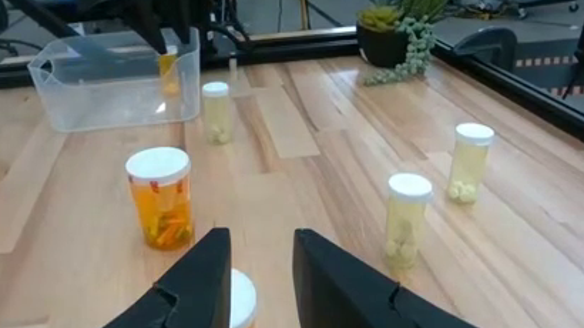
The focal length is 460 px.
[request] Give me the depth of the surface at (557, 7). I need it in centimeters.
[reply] Approx. 506.6 centimeters.
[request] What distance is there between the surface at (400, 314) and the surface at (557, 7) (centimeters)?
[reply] Approx. 586.5 centimeters.
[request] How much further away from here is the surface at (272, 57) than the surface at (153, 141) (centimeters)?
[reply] Approx. 24.0 centimeters.
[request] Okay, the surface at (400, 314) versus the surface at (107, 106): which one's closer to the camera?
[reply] The surface at (400, 314).
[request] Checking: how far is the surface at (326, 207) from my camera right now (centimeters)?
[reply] Approx. 39.3 centimeters.
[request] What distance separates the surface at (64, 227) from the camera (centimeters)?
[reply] Approx. 35.8 centimeters.
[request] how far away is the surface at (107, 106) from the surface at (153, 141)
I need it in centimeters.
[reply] Approx. 7.7 centimeters.
